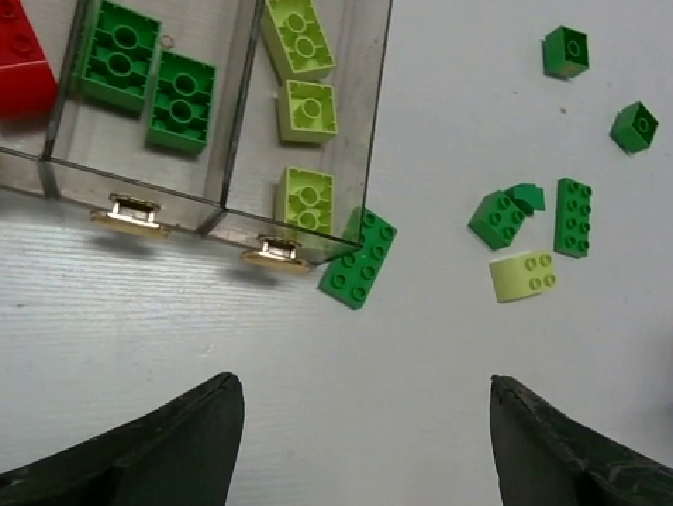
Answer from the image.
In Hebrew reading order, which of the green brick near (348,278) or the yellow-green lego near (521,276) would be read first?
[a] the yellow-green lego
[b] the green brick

a

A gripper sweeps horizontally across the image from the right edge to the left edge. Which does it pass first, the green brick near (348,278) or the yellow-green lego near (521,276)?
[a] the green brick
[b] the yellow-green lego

b

